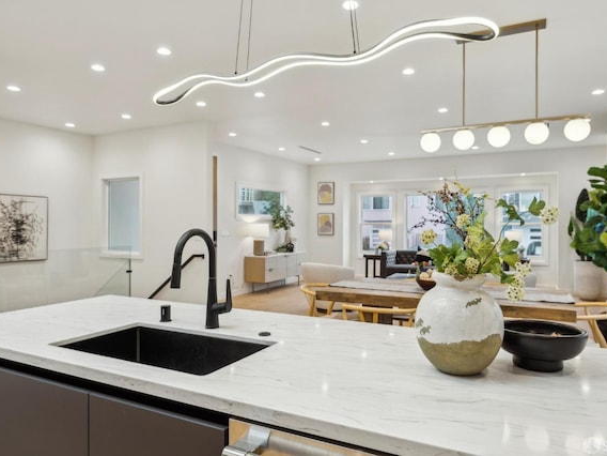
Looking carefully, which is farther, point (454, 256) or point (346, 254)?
point (346, 254)

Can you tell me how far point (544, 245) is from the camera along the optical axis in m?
8.29

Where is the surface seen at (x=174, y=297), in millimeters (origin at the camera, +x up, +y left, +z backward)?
(-1023, 1906, -6122)

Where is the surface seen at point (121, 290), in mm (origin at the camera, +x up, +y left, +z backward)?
(-823, 2393, -5446)

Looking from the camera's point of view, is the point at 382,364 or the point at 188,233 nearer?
the point at 382,364

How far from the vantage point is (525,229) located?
28.0 feet

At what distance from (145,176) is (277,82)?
298cm

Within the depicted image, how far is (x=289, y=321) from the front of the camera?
1.75 meters

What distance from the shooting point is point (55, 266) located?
192 inches

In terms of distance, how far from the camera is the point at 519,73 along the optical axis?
12.8ft

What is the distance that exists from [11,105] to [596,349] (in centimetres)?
622

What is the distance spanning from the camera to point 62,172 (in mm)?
6435

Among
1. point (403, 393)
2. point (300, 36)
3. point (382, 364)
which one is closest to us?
point (403, 393)

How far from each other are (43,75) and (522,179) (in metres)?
8.48

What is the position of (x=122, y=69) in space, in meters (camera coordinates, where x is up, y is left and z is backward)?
(1.49, 1.69, -3.88)

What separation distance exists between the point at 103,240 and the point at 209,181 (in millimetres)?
2408

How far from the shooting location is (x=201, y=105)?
5.05 meters

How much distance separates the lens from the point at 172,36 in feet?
10.5

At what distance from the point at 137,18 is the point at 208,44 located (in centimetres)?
57

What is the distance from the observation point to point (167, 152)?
605 cm

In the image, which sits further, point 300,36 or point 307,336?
point 300,36

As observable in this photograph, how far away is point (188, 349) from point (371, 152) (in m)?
7.23

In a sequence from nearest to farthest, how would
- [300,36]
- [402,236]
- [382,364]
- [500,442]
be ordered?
[500,442] → [382,364] → [300,36] → [402,236]
